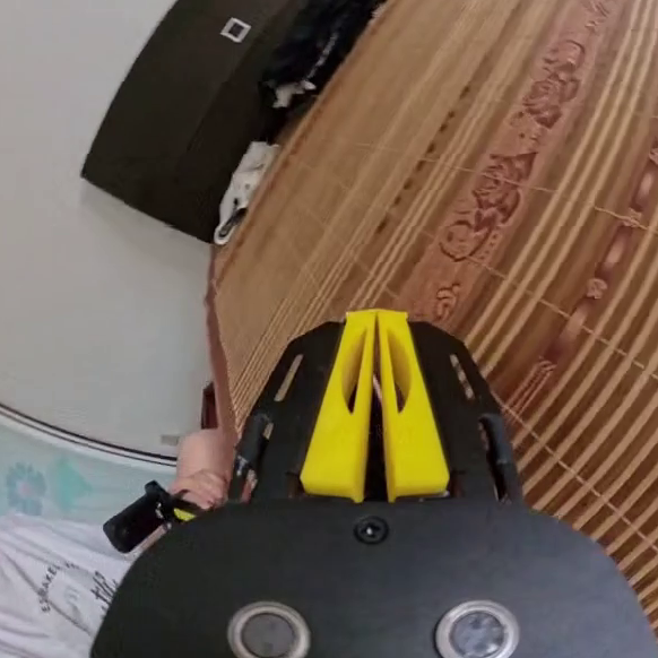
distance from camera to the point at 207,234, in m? Around 1.525 m.
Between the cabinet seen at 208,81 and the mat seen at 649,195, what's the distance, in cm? Looks like 161.0 cm.
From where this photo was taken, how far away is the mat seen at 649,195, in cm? It's roughly 13.3 cm from the lens.
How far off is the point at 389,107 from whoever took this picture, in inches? Its depth is about 18.1 in.
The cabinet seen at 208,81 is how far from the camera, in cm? 111.3 cm or so.
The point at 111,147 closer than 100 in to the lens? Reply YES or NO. YES.
